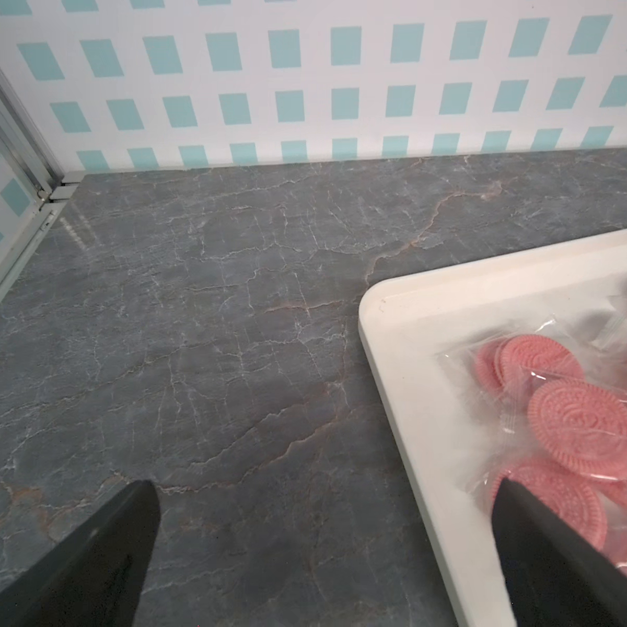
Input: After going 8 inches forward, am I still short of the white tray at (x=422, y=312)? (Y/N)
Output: N
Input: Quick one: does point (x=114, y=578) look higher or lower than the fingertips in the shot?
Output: lower
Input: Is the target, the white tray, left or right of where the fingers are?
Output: right
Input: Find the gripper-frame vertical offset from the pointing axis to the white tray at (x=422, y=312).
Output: 1.1 inches down
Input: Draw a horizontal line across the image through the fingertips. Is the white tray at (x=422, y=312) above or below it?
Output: above
